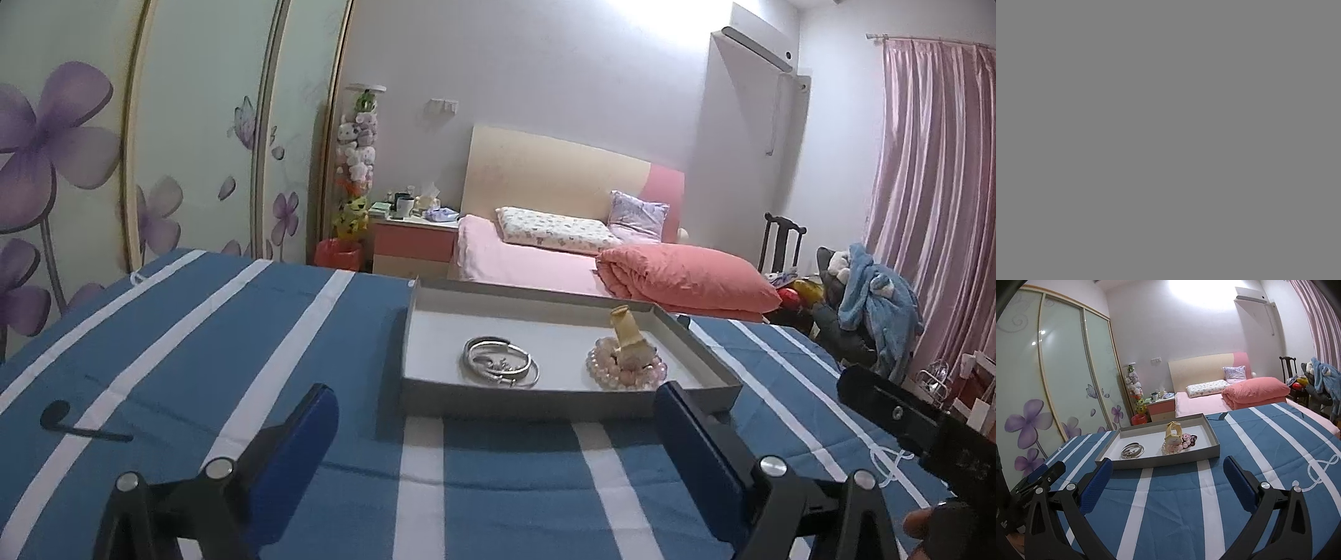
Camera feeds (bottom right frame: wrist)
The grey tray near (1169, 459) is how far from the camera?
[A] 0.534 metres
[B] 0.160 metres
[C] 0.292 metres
[C]
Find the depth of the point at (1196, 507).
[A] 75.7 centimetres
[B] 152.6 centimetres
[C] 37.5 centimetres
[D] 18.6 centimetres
[D]
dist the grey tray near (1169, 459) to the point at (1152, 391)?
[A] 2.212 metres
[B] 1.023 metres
[A]
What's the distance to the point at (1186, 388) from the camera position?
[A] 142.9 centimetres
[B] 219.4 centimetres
[B]
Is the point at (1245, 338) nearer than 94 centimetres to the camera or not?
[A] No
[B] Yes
[A]
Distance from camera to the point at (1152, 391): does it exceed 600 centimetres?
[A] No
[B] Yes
[A]
